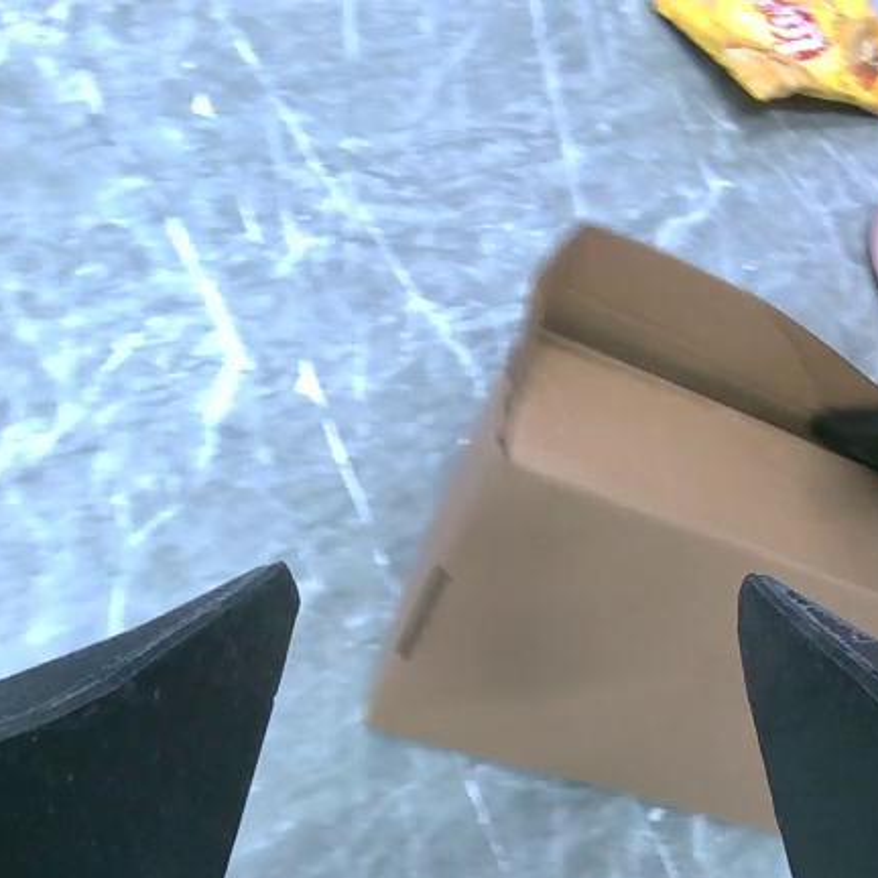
Need the left-right offset of the cardboard at x=639, y=472 wrt the fingertips. [cm] Round it.
right 3 cm
remaining fingertip advance to the cardboard at x=639, y=472, in cm? Round it.
8 cm
